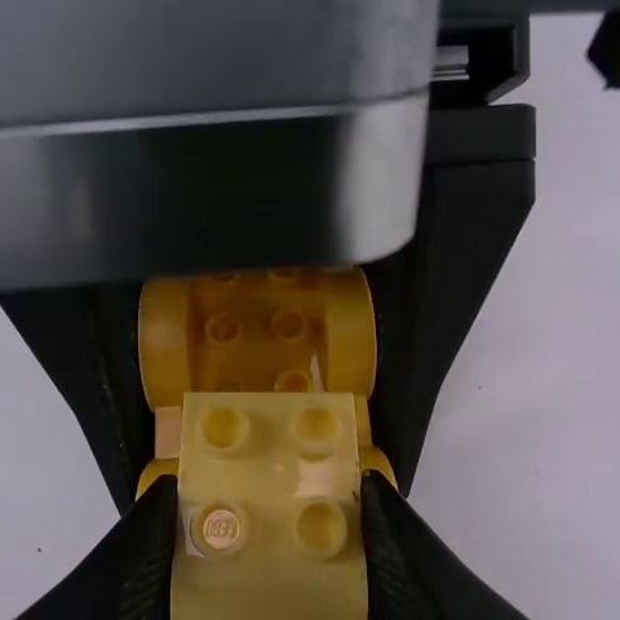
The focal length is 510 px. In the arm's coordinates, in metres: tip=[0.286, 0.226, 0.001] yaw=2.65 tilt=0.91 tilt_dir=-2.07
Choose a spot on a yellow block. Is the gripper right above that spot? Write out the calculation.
Yellow block: at (270, 491)
Going straight down, the gripper lands at: (268, 501)
Offset right in the picture ≈ 0.001 m
Offset up in the picture ≈ 0.000 m
Picture right, in the arm's axes = (cos(yaw), sin(yaw)) = (cos(2.65), sin(2.65)) = (-0.882, 0.472)
Picture up, in the arm's axes = (-sin(yaw), cos(yaw)) = (-0.472, -0.882)
Move = offset right × picture right + offset up × picture up = 0.001 × (-0.882, 0.472) + 0.000 × (-0.472, -0.882) = (-0.001, 0.000) m
New position = tip + move = (0.286, 0.226) + (-0.001, 0.000) = (0.285, 0.226) m
Length of the move = √((-0.001)² + 0.000²) = 0.001 m
Lined up (within 0.02 m)? 0.001 < 0.02, so yes
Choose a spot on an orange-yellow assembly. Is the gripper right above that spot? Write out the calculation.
Orange-yellow assembly: at (252, 327)
Going straight down, the gripper lands at: (268, 501)
Offset right in the picture ≈ -0.003 m
Offset up in the picture ≈ 0.035 m
Picture right, in the arm's axes = (cos(yaw), sin(yaw)) = (cos(2.65), sin(2.65)) = (-0.882, 0.472)
Picture up, in the arm's axes = (-sin(yaw), cos(yaw)) = (-0.472, -0.882)
Move = offset right × picture right + offset up × picture up = -0.003 × (-0.882, 0.472) + 0.035 × (-0.472, -0.882) = (-0.014, -0.032) m
New position = tip + move = (0.286, 0.226) + (-0.014, -0.032) = (0.272, 0.194) m
Length of the move = √((-0.014)² + (-0.032)²) = 0.035 m
Lined up (within 0.02 m)? 0.035 ≥ 0.02, so no
